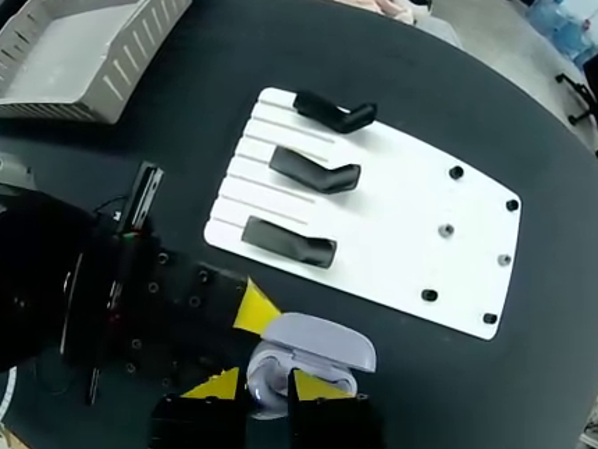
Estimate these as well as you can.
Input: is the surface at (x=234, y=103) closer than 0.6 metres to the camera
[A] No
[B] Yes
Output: B
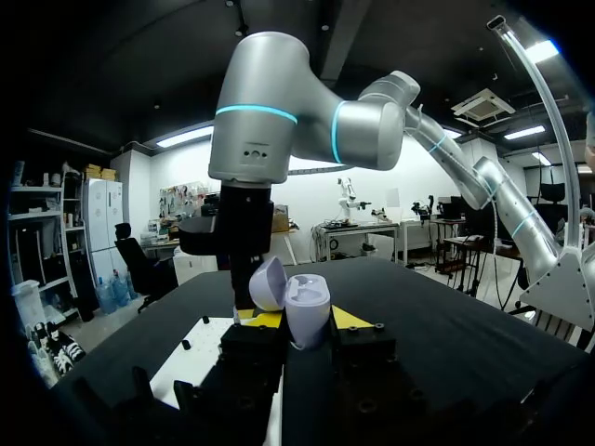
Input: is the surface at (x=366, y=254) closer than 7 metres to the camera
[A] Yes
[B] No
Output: A
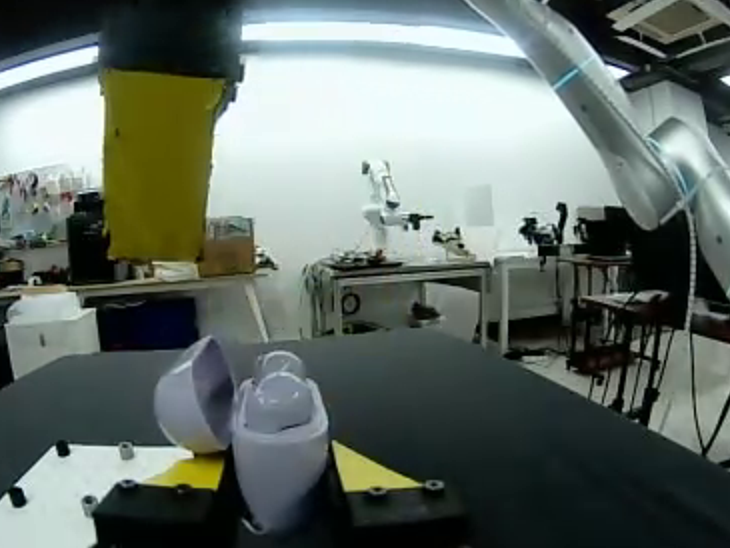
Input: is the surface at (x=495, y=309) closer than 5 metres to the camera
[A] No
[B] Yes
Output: B
